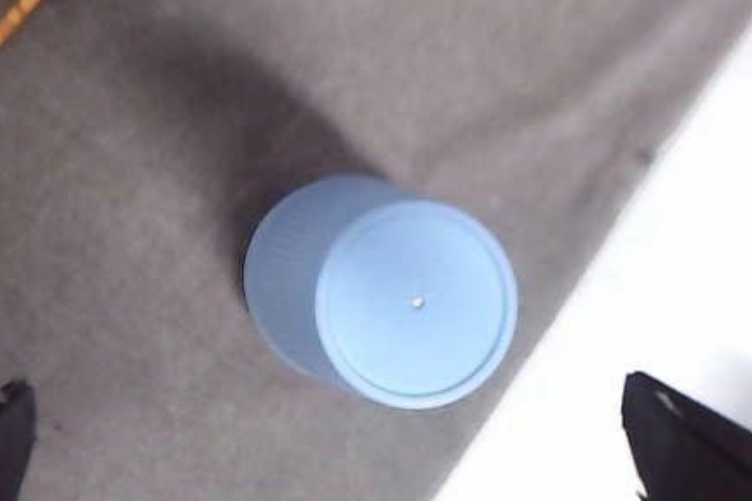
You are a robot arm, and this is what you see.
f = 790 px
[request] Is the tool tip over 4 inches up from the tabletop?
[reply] Yes
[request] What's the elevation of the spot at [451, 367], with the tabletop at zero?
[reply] 5.1 inches
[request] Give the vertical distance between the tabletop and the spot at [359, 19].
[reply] 0.0 inches
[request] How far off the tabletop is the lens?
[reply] 13.3 inches
